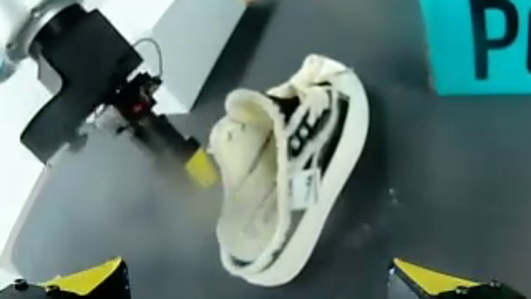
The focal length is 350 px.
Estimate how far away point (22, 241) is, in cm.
61.8
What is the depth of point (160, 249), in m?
0.419
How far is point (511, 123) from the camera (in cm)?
29.2
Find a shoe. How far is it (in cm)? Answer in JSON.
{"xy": [286, 145], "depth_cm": 28.9}
